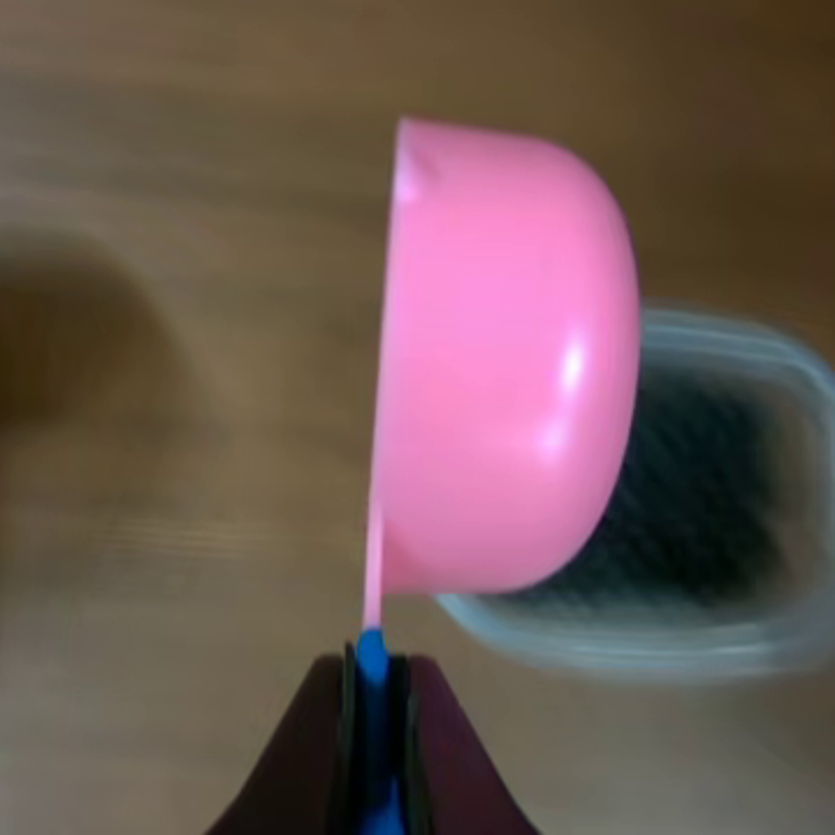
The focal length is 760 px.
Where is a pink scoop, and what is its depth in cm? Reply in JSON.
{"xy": [511, 277], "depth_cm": 9.0}
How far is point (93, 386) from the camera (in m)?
0.315
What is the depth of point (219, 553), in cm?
31.2
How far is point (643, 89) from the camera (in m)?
0.357
